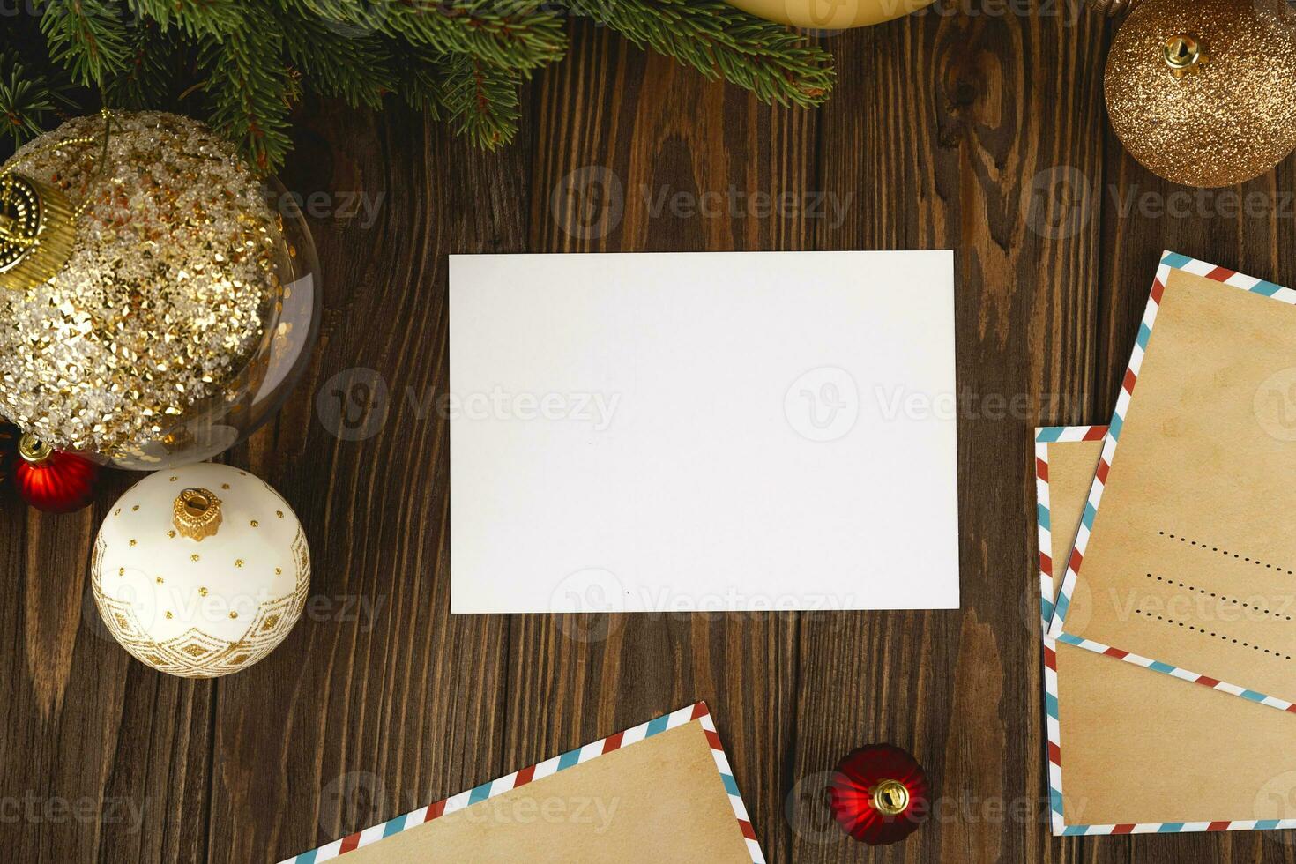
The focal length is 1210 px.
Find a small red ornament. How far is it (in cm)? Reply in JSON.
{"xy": [879, 794], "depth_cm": 34.3}
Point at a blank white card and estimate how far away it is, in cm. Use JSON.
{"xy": [703, 430], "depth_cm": 36.3}
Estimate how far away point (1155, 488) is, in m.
0.363
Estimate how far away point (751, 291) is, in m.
0.362
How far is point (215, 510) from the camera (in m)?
0.317
